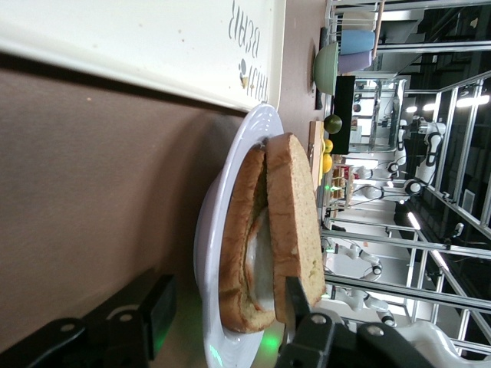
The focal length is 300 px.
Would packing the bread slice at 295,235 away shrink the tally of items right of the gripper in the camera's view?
Yes.
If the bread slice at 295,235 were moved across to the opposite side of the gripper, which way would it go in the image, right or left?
Left.
